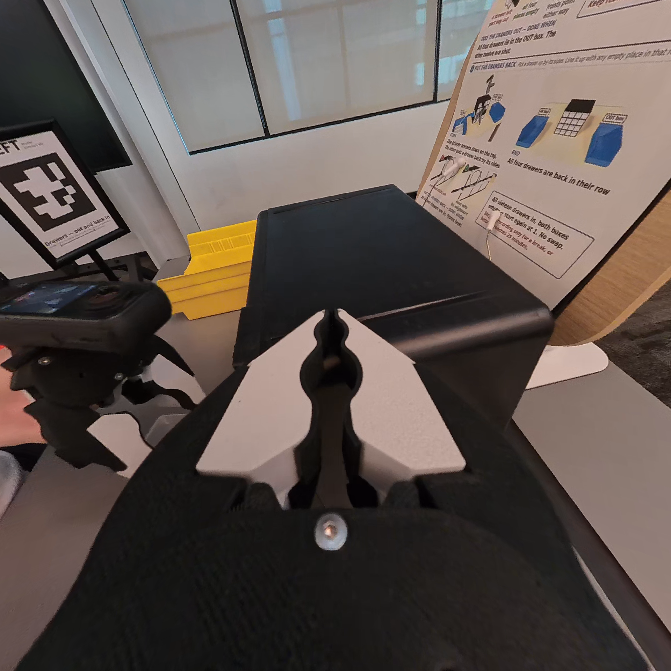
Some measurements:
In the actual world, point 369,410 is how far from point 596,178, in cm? 25.0
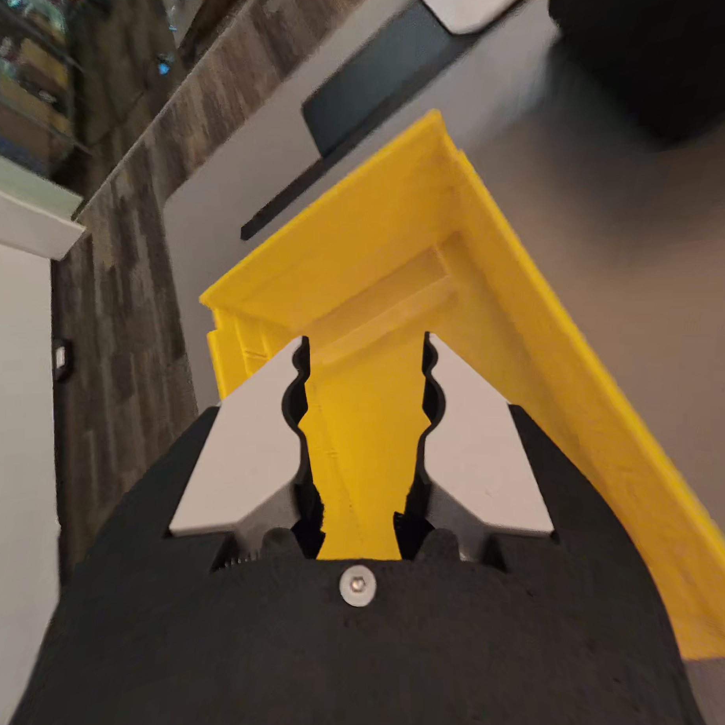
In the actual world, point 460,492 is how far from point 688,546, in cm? 12.6
